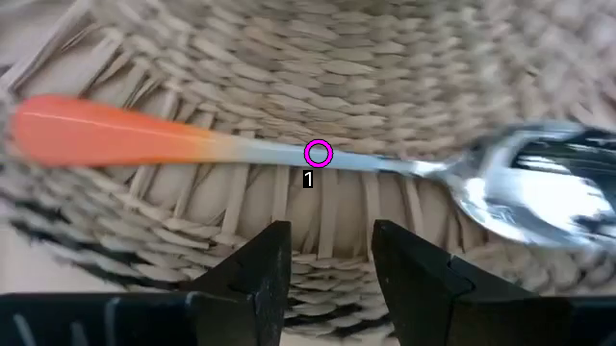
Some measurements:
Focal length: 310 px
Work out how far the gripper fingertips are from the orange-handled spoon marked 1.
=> I'd put it at 2.7 cm.
